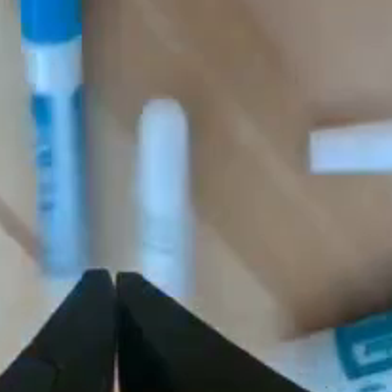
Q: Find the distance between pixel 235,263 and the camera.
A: About 15.1 cm
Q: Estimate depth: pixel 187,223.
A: About 14.5 cm
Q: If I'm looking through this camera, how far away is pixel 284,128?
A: About 13.2 cm
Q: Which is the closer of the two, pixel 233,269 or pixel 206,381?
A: Pixel 206,381
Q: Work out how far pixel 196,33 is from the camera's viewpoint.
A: About 12.2 cm
